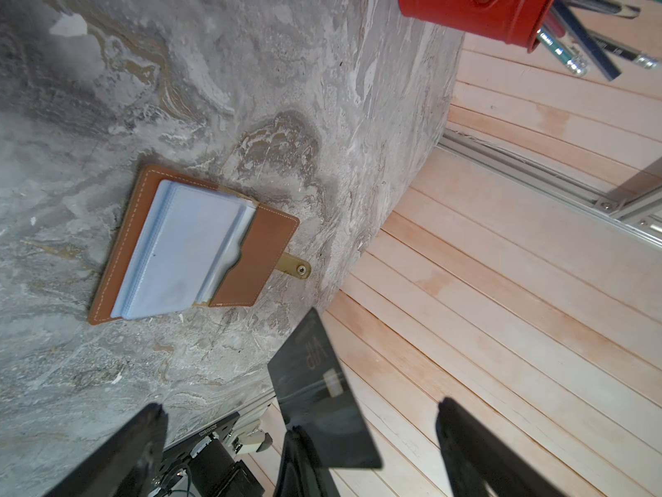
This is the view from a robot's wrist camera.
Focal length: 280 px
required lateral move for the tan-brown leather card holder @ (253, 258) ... left
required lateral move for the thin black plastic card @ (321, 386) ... right
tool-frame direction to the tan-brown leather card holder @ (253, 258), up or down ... down
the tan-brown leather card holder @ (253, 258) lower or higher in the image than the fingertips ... higher
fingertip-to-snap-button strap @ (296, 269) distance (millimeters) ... 233
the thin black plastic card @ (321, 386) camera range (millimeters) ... 115
